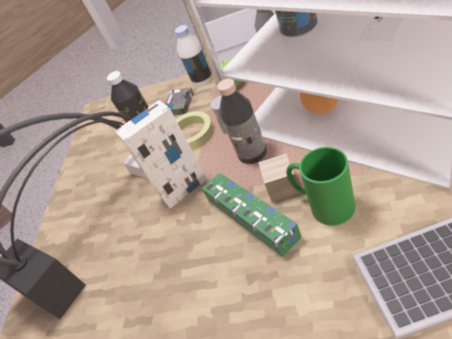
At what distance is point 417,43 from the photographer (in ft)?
2.261

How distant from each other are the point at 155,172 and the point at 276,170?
8.55 inches

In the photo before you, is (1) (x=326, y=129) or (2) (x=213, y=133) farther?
(2) (x=213, y=133)

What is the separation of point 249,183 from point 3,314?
1294 mm

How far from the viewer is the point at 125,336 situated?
0.680 meters

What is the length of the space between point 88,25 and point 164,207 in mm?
2740

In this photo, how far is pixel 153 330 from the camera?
2.201 feet

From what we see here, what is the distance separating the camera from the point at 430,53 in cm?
66.4

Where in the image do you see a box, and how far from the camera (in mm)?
(179, 100), 1034 mm

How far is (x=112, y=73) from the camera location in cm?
93.5

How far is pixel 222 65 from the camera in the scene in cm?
99.6

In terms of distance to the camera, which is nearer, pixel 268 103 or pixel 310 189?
pixel 310 189

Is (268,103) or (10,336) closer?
(10,336)

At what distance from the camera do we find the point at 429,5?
1.625 ft

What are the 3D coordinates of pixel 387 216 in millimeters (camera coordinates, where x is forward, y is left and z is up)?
(675, -254, -74)

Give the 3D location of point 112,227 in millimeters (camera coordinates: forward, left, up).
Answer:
(850, 225, -116)

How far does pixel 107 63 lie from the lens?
2.716 metres

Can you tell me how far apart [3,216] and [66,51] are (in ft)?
5.014
